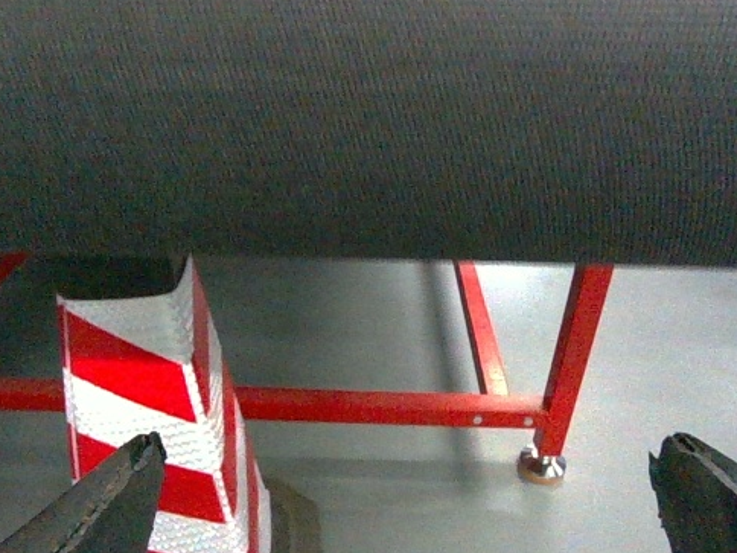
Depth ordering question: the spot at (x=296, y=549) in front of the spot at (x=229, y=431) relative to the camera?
no
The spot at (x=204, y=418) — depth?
571 mm
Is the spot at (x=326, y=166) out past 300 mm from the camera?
no
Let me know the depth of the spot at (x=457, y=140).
141 mm
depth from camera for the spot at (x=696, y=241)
154 mm
